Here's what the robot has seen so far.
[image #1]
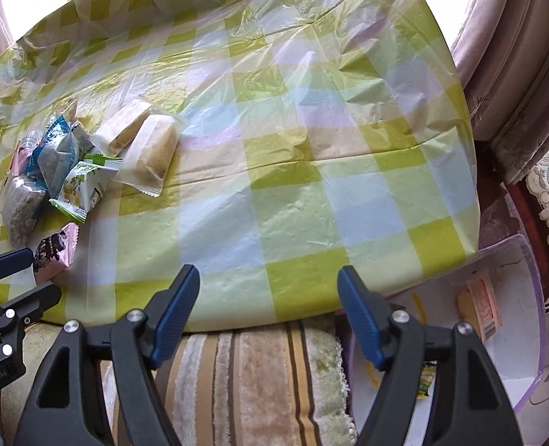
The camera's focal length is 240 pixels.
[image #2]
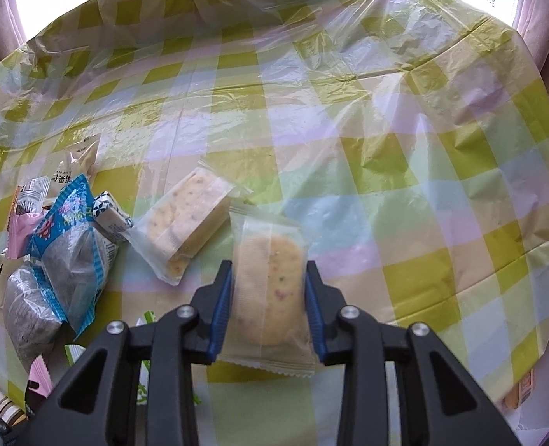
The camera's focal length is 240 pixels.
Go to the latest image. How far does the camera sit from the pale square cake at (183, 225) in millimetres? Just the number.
134
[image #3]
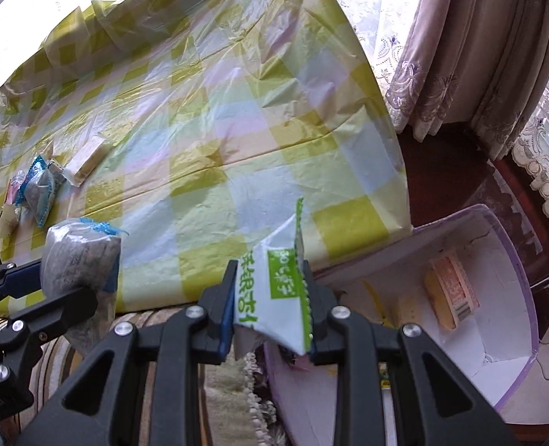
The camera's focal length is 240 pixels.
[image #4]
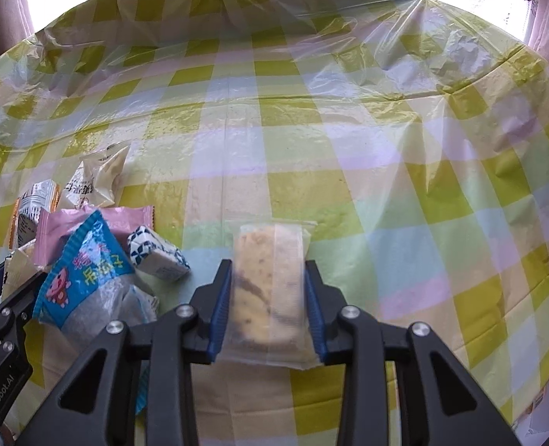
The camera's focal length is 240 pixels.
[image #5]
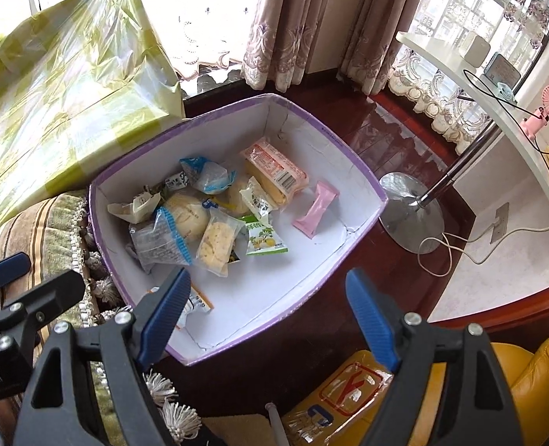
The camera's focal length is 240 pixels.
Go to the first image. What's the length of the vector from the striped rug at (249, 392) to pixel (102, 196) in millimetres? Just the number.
191
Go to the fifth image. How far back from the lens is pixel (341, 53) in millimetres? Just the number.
1233
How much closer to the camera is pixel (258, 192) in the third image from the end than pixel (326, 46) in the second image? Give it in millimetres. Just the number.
53
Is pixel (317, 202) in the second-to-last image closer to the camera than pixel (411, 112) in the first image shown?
yes
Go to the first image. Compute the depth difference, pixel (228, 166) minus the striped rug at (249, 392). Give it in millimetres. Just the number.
83
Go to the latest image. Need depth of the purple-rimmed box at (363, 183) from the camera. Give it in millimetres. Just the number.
309
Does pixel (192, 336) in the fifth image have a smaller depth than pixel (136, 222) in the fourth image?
no
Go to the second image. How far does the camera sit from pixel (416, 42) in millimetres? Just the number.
201
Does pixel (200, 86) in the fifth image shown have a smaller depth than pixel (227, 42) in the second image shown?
no
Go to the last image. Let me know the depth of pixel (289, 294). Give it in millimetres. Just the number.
325
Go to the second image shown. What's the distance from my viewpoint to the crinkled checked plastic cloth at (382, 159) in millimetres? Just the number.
178
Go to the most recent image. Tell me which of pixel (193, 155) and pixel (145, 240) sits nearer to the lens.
pixel (145, 240)
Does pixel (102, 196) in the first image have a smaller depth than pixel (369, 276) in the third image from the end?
yes
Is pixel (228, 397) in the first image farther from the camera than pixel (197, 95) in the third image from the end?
no
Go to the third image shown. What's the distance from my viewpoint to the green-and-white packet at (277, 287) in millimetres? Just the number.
85
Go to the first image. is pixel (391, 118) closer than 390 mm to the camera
yes
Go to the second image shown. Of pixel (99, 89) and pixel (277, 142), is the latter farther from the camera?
no
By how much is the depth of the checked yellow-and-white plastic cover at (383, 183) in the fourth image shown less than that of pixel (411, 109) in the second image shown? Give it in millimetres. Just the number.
35
